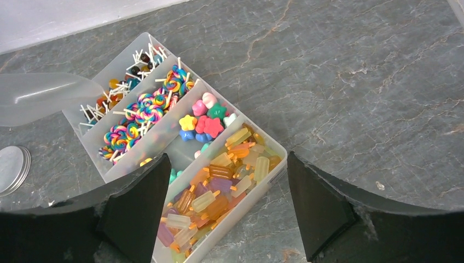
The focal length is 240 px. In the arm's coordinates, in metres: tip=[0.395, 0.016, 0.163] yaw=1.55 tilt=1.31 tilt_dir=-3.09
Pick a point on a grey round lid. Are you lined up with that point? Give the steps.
Grey round lid: at (15, 155)
Spot straight below the gripper: (253, 187)
Gap right in the picture ~ -0.409 m
Gap up in the picture ~ 0.077 m
Picture right, in the arm's axes = (cos(yaw), sin(yaw)) = (cos(1.55), sin(1.55)) = (0.021, 1.000)
Picture up, in the arm's axes = (-sin(yaw), cos(yaw)) = (-1.000, 0.021)
Move = gap right * picture right + gap up * picture up = -0.409 * (0.021, 1.000) + 0.077 * (-1.000, 0.021) = (-0.086, -0.407) m
Goal = tip + move = (0.395, 0.016) + (-0.086, -0.407) = (0.309, -0.391) m
Distance to move = sqrt((-0.086)**2 + (-0.407)**2) = 0.416 m
Lined up (within 0.02 m)? 0.416 >= 0.02, so no
